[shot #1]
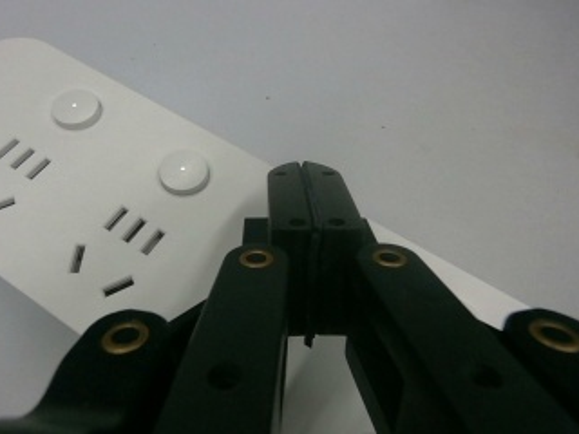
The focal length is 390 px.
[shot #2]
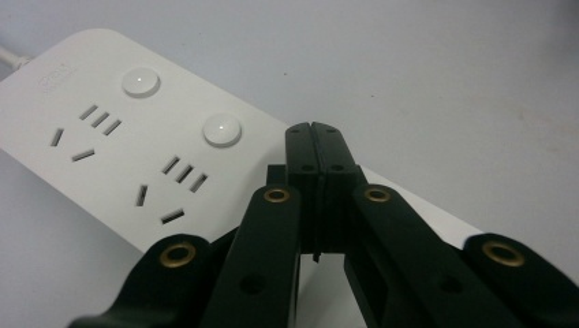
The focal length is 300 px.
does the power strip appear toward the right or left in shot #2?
left
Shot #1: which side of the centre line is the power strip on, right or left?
left
